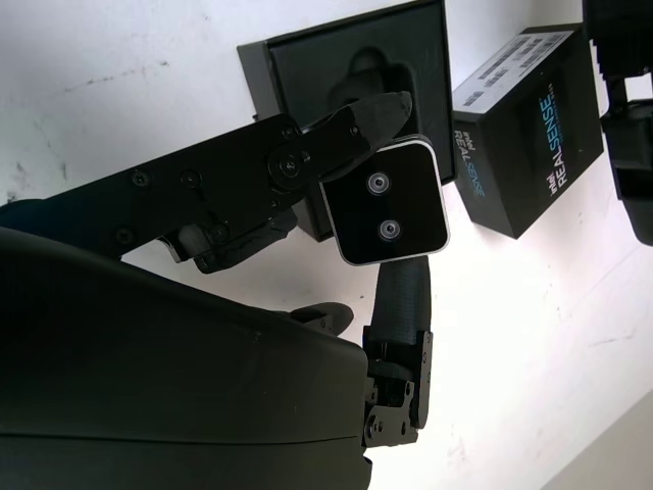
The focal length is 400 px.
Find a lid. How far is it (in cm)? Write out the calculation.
Location: (522, 128)
Opposite edges: (518, 34), (534, 220)
Size in pixels = √((534 - 518)² + (220 - 34)²) = 187 px
Actual size ≈ 11.5 cm
Depth = focal length · actual size / size in pixels = 400 · 11.5 / 187 = 24.6 cm
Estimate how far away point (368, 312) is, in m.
0.27
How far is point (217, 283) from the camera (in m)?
0.21
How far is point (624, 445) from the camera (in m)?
0.65
